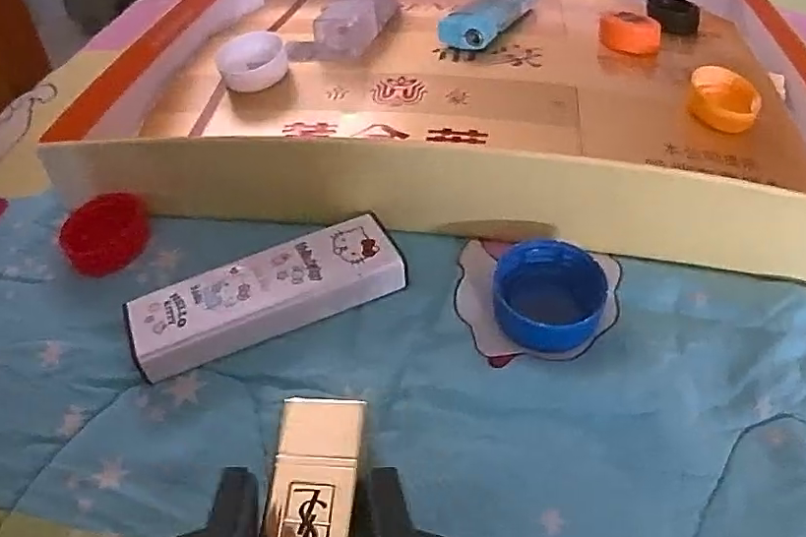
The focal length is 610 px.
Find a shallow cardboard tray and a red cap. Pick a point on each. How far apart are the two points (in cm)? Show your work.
Shallow cardboard tray: at (474, 193), depth ≈ 16.1 cm
Red cap: at (102, 234), depth ≈ 19.5 cm
Offset across the image ≈ 11.5 cm
Depth offset = 19.5 − 16.1 = 3.4 cm
Distance = √(offset across the image² + depth offset²) = √(11.5² + 3.4²) = 12.0 cm
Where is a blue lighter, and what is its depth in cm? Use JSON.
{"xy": [484, 21], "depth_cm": 23.4}
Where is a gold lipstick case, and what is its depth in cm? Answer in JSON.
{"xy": [312, 532], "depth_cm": 11.1}
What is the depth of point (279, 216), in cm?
19.0
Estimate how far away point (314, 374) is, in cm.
15.3
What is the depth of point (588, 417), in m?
0.131
